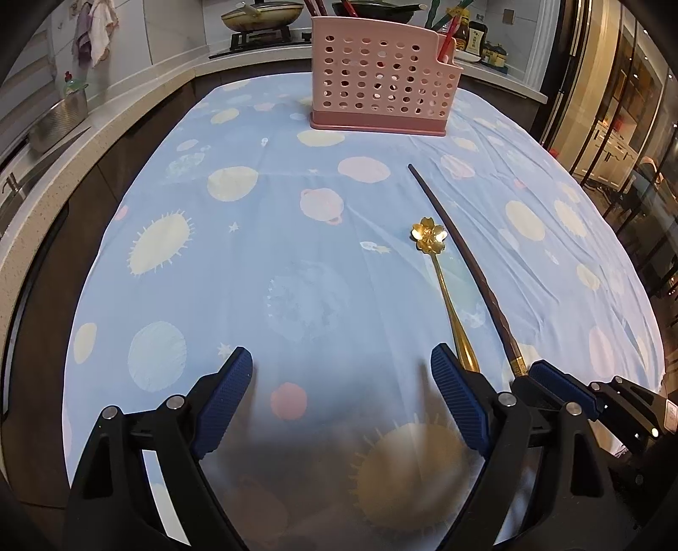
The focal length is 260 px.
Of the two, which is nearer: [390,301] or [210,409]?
[210,409]

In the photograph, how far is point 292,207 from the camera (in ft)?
0.648

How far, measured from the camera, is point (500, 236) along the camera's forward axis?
19.4 cm

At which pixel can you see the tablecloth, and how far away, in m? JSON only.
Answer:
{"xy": [263, 263], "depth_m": 0.166}

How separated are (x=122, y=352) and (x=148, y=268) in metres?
0.068

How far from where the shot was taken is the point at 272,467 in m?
0.099

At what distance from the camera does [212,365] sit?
12.7cm

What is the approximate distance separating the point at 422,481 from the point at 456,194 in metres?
0.230

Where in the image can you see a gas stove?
[265, 40]

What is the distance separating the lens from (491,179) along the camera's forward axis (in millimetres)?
246

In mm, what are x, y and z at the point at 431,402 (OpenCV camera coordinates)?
(49, 67, 121)

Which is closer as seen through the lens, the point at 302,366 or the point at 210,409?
the point at 210,409

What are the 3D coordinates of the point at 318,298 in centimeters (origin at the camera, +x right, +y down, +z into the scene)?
(-1.2, 1.4, 15.4)

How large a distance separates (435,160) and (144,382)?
0.325 meters

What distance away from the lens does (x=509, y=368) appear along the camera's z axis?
13.0cm

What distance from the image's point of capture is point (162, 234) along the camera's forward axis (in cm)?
17.9

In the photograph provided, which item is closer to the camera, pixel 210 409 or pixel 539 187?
pixel 210 409

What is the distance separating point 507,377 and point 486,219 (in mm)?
140

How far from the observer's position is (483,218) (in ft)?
0.672
